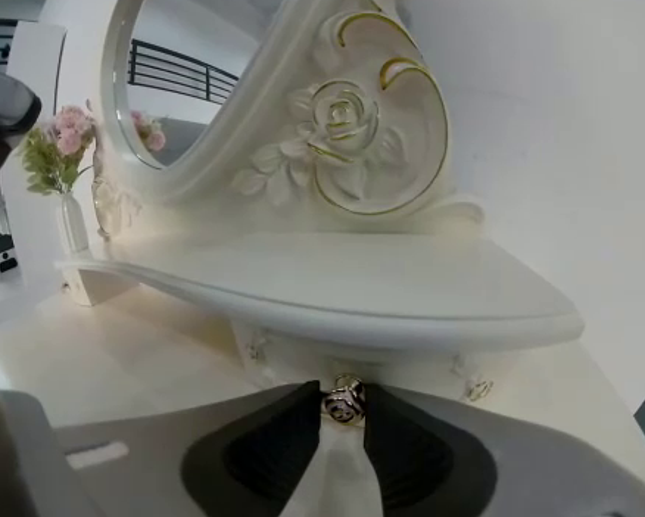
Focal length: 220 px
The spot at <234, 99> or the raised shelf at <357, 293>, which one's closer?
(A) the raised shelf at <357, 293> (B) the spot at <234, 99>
A

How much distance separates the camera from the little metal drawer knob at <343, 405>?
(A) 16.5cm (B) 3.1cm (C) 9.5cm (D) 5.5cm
C

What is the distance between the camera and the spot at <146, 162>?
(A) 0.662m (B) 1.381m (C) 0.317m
C

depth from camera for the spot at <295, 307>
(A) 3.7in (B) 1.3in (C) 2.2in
A

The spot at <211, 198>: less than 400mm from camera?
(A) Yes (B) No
A

